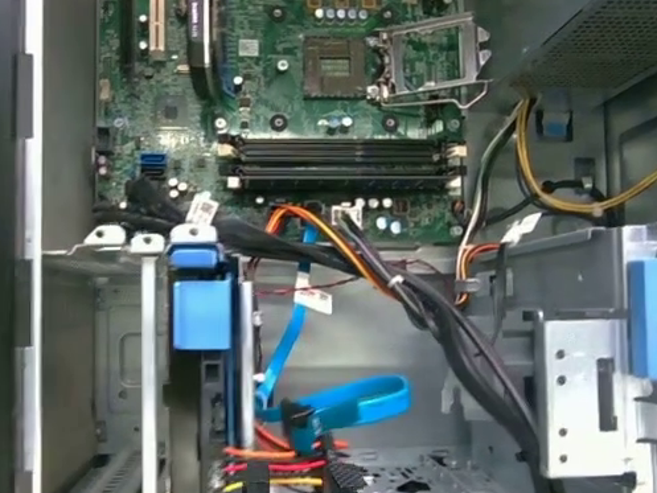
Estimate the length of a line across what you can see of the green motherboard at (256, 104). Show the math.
Physical size ≈ 23.3 cm
Endpoints: (98, 104), (451, 104)
Apparent size = 451 - 98 = 353 px
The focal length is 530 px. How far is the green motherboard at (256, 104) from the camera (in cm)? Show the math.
Depth = focal length * physical size / apparent size = 530 * 23.3 / 353 = 35.0 cm
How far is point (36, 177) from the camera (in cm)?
19.3
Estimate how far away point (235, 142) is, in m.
0.333
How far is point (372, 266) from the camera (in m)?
0.291
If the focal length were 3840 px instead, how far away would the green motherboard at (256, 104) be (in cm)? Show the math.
Depth = focal length * physical size / apparent size = 3840 * 23.3 / 353 = 253.5 cm
